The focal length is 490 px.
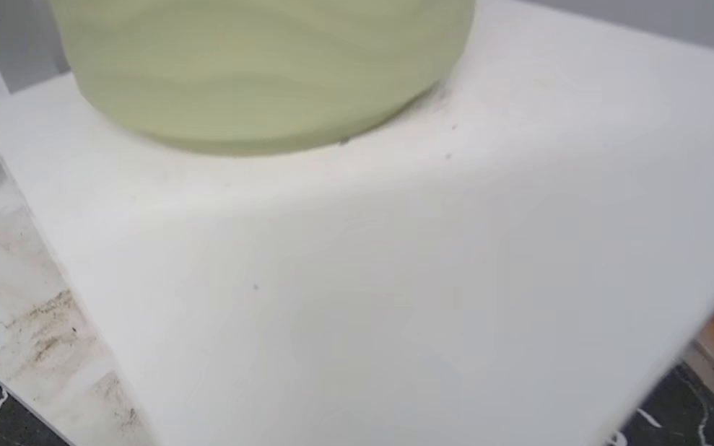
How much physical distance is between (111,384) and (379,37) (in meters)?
0.210

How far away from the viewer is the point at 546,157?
0.325 feet

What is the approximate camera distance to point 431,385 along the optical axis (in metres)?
0.064

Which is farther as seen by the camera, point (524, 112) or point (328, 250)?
point (524, 112)

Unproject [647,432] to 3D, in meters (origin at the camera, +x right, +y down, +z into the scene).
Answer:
(0.126, 0.087, 0.235)

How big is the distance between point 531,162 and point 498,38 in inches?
1.94

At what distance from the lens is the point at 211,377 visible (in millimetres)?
63

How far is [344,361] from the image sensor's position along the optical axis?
0.215 feet

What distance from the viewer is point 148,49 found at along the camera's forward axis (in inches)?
3.26

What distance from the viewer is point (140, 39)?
0.268ft

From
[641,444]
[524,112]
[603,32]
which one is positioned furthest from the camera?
[641,444]

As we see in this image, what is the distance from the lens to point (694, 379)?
0.840ft

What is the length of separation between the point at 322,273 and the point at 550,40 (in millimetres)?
93

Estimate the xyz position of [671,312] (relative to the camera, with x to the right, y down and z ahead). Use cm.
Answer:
(4.2, 1.2, 7.4)

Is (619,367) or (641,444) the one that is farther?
(641,444)

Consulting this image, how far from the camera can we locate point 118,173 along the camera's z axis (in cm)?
9.5

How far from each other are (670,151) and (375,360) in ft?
0.232

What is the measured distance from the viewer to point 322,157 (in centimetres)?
9.8

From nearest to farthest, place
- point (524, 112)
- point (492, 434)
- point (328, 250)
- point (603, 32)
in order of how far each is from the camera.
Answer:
1. point (492, 434)
2. point (328, 250)
3. point (524, 112)
4. point (603, 32)

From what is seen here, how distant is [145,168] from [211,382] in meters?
0.052

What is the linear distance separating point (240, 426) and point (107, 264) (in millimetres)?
38

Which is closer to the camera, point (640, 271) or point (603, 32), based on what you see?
point (640, 271)

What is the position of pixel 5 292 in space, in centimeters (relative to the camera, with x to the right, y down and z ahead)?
(-21.1, 3.9, 26.0)
